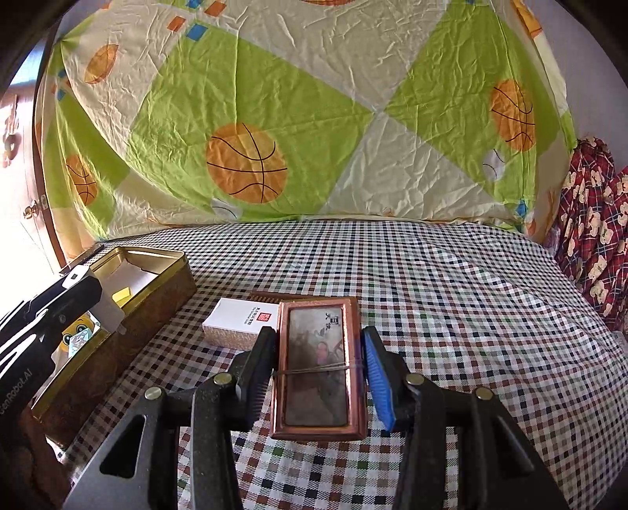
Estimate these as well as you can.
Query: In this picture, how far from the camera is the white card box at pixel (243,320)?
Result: 200 mm.
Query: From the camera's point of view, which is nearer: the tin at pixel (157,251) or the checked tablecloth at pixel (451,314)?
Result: The checked tablecloth.
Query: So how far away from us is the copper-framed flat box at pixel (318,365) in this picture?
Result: 103 mm.
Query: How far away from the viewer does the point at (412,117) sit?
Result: 331 mm.
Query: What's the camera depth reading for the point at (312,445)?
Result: 127 mm.
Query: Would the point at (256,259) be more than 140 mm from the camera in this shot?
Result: Yes.
